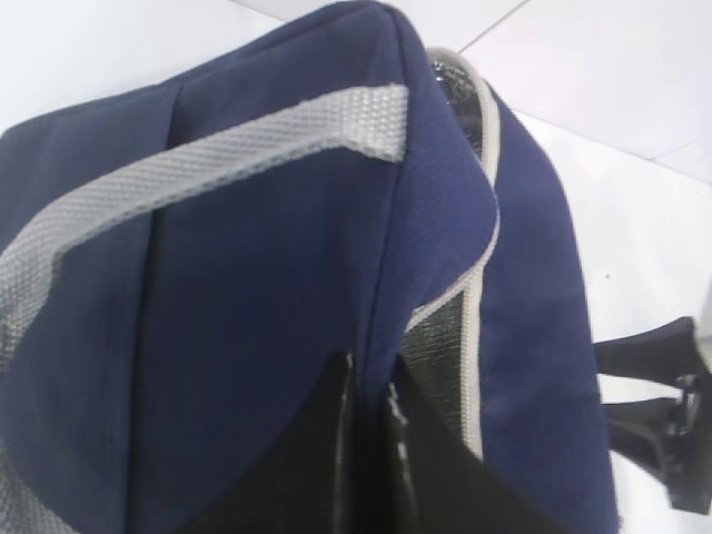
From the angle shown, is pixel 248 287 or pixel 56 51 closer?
pixel 248 287

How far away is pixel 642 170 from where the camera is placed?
70.6 cm

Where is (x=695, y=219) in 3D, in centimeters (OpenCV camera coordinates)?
(46.7, -4.1, 76.0)

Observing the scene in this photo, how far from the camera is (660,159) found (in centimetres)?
71.4

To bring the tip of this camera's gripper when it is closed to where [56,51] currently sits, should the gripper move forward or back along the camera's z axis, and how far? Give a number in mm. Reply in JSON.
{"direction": "forward", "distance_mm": 193}

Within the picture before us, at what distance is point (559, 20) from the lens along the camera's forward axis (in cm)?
44.8

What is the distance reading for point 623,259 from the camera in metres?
0.614

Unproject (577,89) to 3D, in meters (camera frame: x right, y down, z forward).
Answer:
(0.219, -0.158, 0.544)

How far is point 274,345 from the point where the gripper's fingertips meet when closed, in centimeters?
2.3

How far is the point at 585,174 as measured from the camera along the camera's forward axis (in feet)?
2.034

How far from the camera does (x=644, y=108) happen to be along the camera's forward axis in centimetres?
59.1

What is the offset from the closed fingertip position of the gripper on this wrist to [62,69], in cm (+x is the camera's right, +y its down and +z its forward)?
(-16.8, -13.4, 19.3)

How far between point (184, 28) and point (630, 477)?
1.727 feet

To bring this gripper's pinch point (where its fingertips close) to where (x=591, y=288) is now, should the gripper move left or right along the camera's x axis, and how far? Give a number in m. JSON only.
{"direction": "right", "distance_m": 0.236}

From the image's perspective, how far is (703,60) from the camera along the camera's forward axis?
516 mm

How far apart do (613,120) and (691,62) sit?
10.1 centimetres

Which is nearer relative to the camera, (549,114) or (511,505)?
(511,505)

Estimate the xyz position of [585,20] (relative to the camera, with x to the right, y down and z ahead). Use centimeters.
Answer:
(18.7, -18.7, 45.0)

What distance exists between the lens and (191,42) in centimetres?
36.8

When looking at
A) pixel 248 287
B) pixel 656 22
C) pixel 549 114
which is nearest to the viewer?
pixel 248 287

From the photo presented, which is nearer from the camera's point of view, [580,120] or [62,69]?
[62,69]

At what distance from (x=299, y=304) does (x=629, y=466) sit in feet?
1.651

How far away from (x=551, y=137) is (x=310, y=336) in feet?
1.795

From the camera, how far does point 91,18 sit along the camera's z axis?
332 mm

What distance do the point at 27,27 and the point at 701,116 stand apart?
64.8cm

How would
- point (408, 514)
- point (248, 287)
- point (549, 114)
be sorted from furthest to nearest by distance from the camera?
point (549, 114) → point (248, 287) → point (408, 514)

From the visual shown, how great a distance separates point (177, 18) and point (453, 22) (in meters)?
0.212
